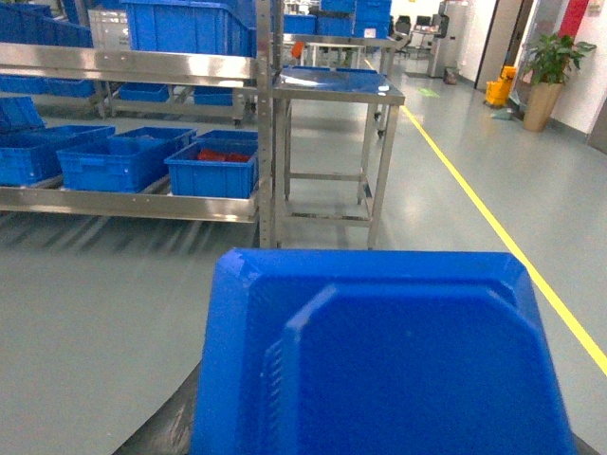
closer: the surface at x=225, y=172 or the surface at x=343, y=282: the surface at x=343, y=282
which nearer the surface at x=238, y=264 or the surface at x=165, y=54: the surface at x=238, y=264
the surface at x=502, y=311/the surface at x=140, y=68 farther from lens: the surface at x=140, y=68
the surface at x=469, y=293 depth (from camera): 6.6 centimetres
